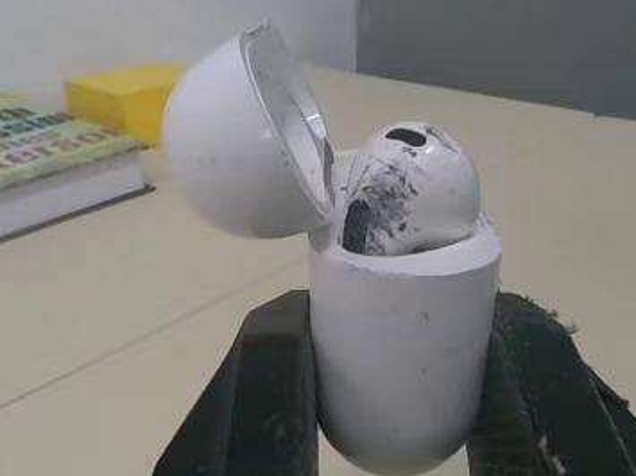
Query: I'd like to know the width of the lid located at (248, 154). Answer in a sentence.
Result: The span of the lid located at (248, 154) from edge to edge is 0.7 inches.
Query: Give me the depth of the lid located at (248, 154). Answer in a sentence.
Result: The lid located at (248, 154) has a depth from the camera of 2.5 inches.
